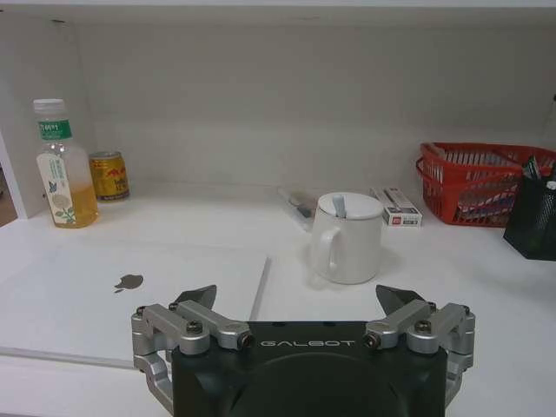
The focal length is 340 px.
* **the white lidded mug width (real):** 8.8 cm
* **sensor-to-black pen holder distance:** 49.9 cm
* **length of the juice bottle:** 20.3 cm
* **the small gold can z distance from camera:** 65.4 cm
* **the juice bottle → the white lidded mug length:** 44.6 cm
